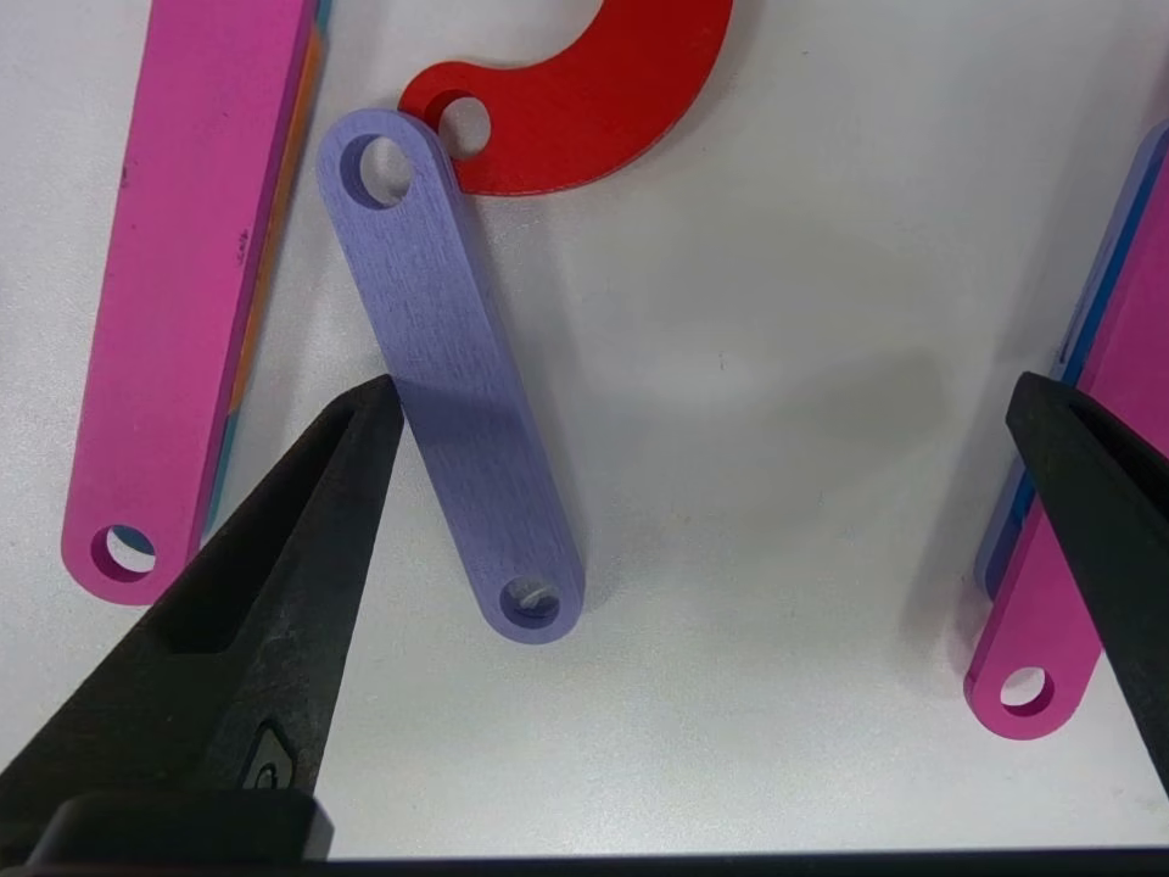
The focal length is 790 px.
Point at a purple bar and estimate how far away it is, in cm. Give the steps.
Location: (451, 376)
Endpoints: (362, 110), (561, 636)
Size in the image = sqrt((561 - 362)^2 + (636 - 110)^2) = 562 px
True size: about 8.8 cm
Depth = focal length * true size / size in the image = 790 * 8.8 / 562 = 12.4 cm
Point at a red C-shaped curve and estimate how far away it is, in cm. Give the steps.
Location: (588, 109)
Endpoints: (564, 48), (611, 172)
Size in the image = sqrt((611 - 564)^2 + (172 - 48)^2) = 133 px
True size: about 1.9 cm
Depth = focal length * true size / size in the image = 790 * 1.9 / 133 = 11.3 cm
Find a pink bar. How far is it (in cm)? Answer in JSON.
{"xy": [191, 281], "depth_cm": 11.5}
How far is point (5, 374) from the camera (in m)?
0.13
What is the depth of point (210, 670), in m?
0.07
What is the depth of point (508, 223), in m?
0.12
